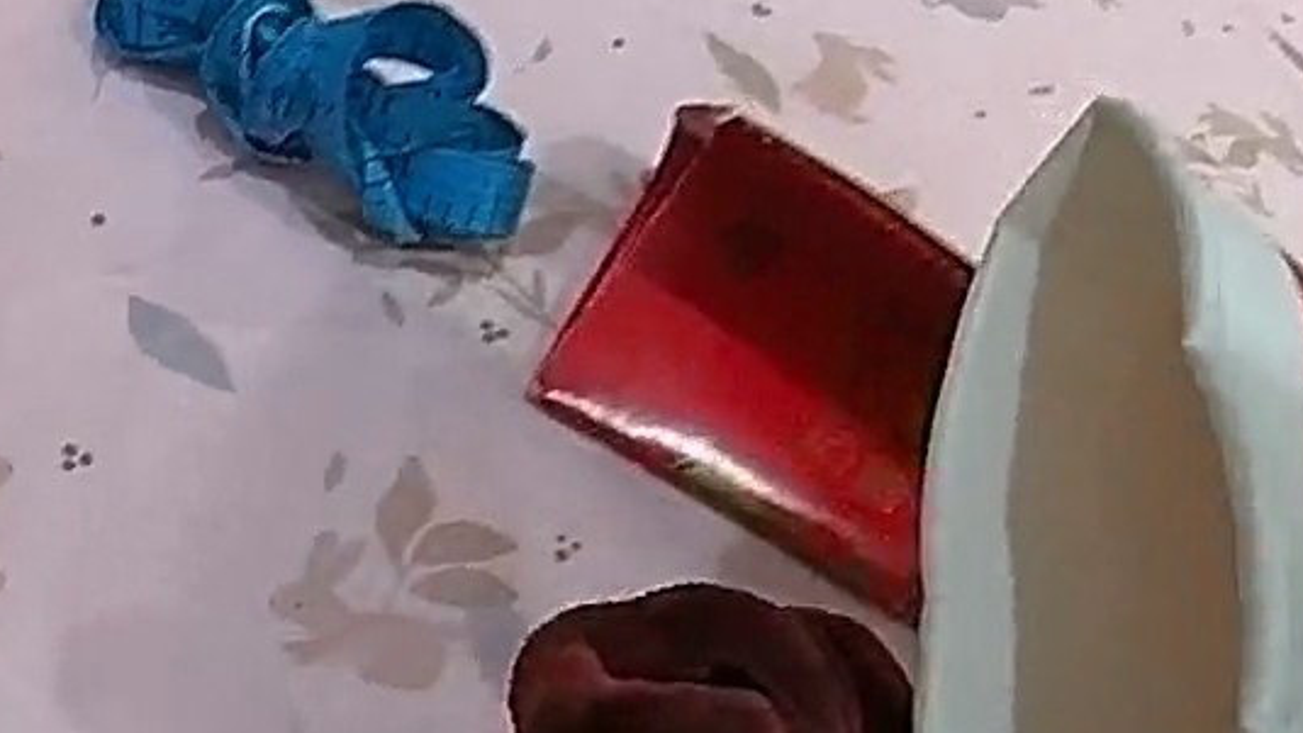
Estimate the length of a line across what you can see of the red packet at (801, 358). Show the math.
Physical span: about 4.8 cm
Edge pixels: (713, 504), (891, 211)
Span in the image = sqrt((891 - 713)^2 + (504 - 211)^2) = 343 px
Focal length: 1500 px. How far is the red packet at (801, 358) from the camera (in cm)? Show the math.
Depth = focal length * physical span / span in the image = 1500 * 4.8 / 343 = 21.0 cm
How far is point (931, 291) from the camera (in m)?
0.199
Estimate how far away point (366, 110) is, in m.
0.196
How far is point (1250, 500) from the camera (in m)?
0.100
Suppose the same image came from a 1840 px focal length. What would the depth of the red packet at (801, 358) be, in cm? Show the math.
Depth = focal length * physical span / span in the image = 1840 * 4.8 / 343 = 25.7 cm
